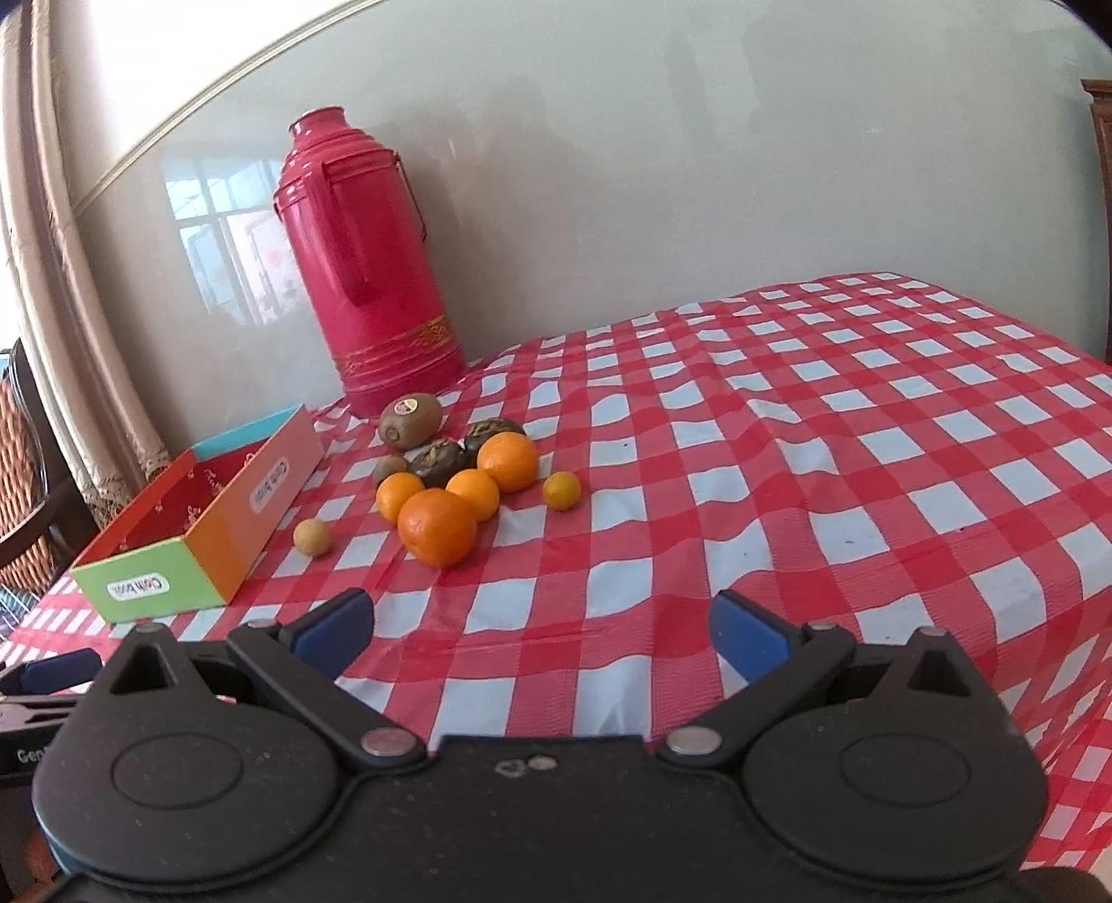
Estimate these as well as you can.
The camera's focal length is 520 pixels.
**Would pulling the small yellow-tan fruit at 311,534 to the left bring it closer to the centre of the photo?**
no

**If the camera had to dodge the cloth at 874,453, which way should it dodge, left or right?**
left

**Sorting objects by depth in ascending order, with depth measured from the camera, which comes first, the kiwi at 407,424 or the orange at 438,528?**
the orange

